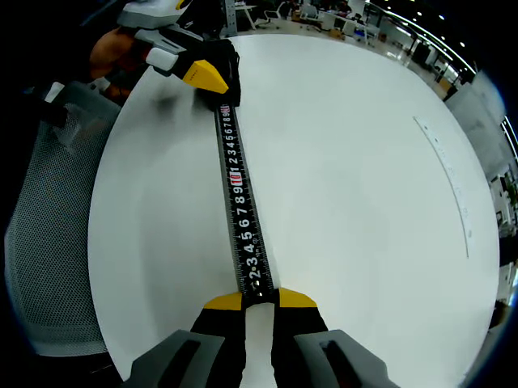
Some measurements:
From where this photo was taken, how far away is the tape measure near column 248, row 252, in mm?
113mm
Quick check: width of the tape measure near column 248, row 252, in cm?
2.1cm
